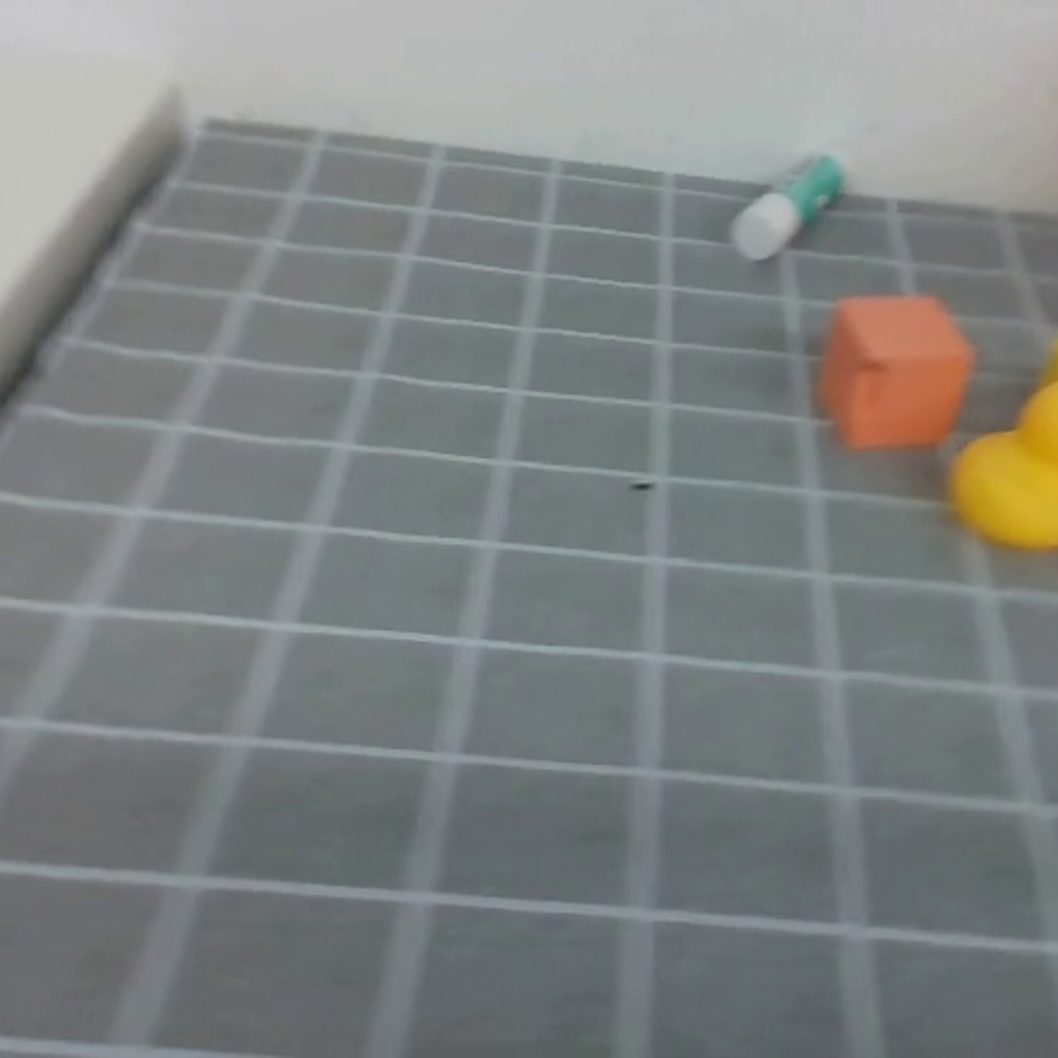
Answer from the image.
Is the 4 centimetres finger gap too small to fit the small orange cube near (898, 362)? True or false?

True

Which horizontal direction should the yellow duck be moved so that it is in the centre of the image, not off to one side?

Left

